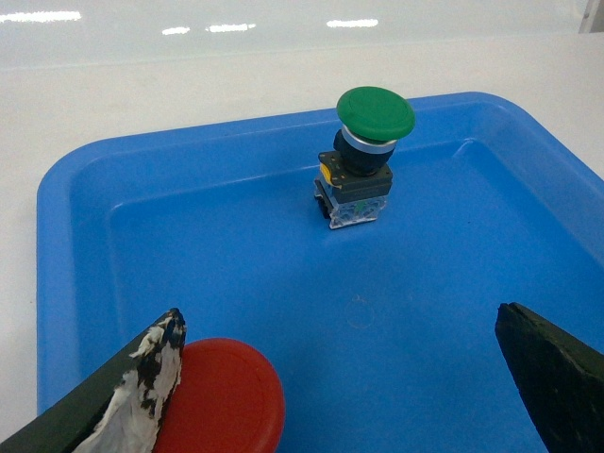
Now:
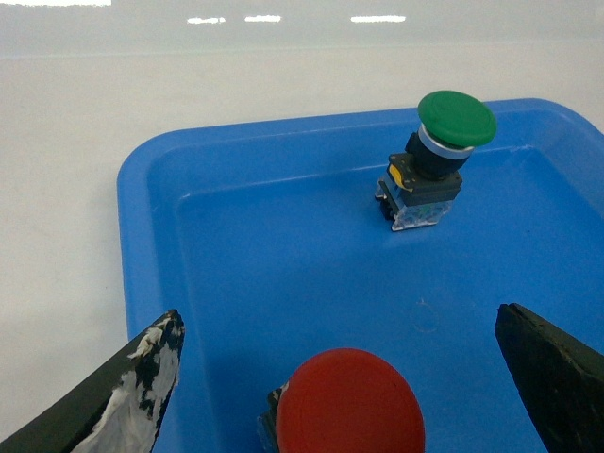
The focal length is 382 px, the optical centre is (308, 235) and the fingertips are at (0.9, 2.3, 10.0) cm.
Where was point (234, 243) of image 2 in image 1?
[169, 252]
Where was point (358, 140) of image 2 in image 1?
[295, 140]
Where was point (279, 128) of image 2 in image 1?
[213, 132]
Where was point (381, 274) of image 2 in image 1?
[317, 272]
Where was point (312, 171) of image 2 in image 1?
[251, 173]
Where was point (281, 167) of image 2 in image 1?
[218, 171]
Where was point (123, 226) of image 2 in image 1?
[40, 241]
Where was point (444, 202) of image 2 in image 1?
[378, 197]
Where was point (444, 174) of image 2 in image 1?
[371, 169]
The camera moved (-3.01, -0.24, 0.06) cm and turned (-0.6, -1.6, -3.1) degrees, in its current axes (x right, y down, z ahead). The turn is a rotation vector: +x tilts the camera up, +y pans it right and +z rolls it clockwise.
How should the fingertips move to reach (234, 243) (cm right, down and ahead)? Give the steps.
In image 1: (169, 252)
Lens distortion: small
Without the rotation = (169, 252) rotated by (0.6, 1.6, 3.1) degrees = (180, 241)
Parallax in x = 180 - 234 = -54 px
Pixels from centre = 180 - 308 = -128 px
Depth = (focal length · move right - pixels from centre · move ahead) / parallax = (382 · (-3.01) - (-128) · 0.06) / (-54) = (-1149.82 - (-7.68)) / (-54) = -1142.14 / (-54) = 21.2 cm
Right of the camera = (x - centre x) · depth / focal length = (234 - 308) · 21.2 / 382 = -4.1 cm
Down from the camera = (y - centre y) · depth / focal length = (243 - 235) · 21.2 / 382 = 0.4 cm
From the fingertips = (right, down, depth) - fingertips = (-4.1, 0.4, 21.2) - (0.9, 2.3, 10.0) = (-5.0, -1.9, 11.2) cm
Between the fingers? no
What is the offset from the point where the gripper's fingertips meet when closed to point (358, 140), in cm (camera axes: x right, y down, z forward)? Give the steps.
In image 1: (295, 140)
Lens distortion: small
Without the rotation = (295, 140) rotated by (0.6, 1.6, 3.1) degrees = (311, 136)
Parallax in x = 311 - 358 = -47 px
Pixels from centre = 311 - 308 = 3 px
Depth = (focal length · move right - pixels from centre · move ahead) / parallax = (382 · (-3.01) - 3 · 0.06) / (-47) = (-1149.82 - 0.18) / (-47) = -1150 / (-47) = 24.5 cm
Right of the camera = (x - centre x) · depth / focal length = (358 - 308) · 24.5 / 382 = 3.2 cm
Down from the camera = (y - centre y) · depth / focal length = (140 - 235) · 24.5 / 382 = -6.1 cm
From the fingertips = (right, down, depth) - fingertips = (3.2, -6.1, 24.5) - (0.9, 2.3, 10.0) = (2.3, -8.4, 14.5) cm
Between the fingers? no
